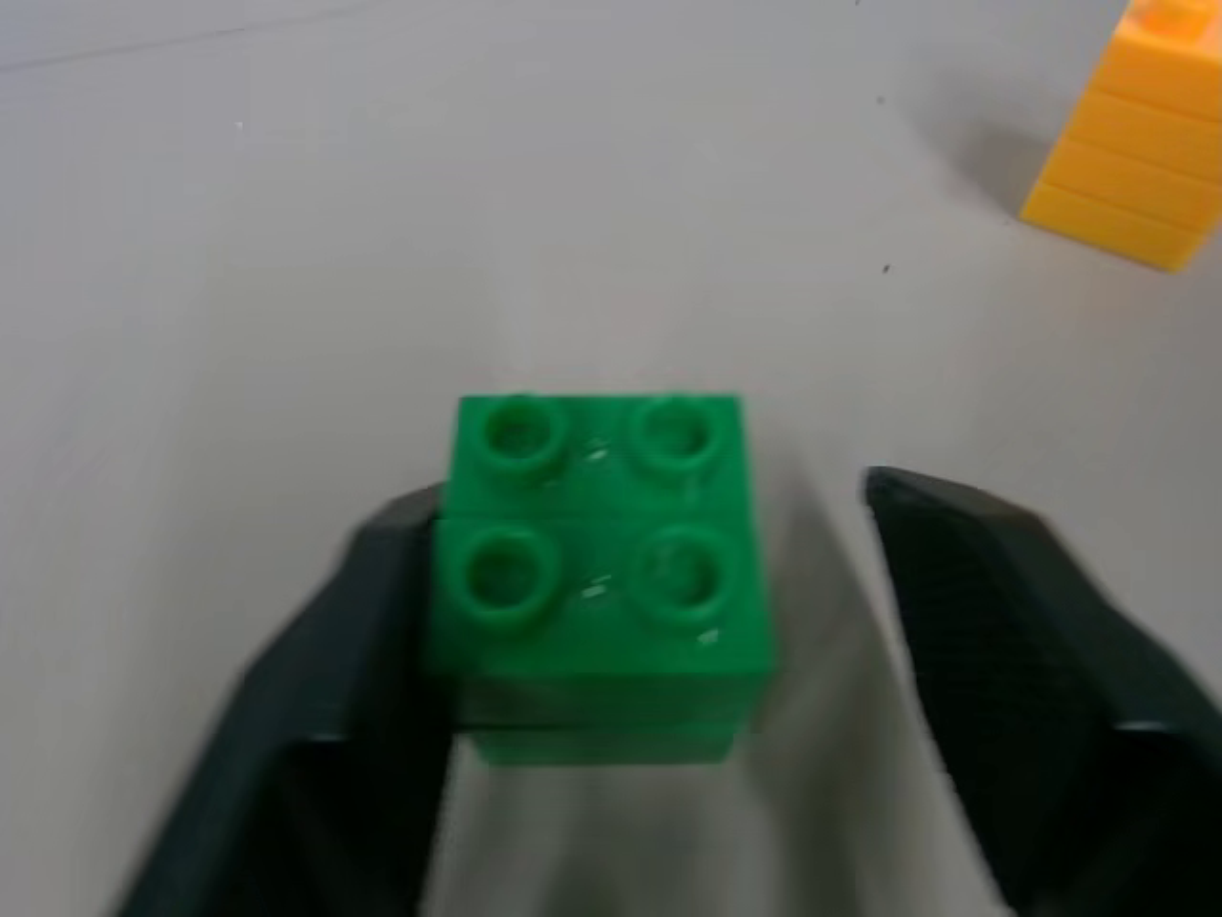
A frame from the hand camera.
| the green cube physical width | 1.3 in |
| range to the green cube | 2.9 in |
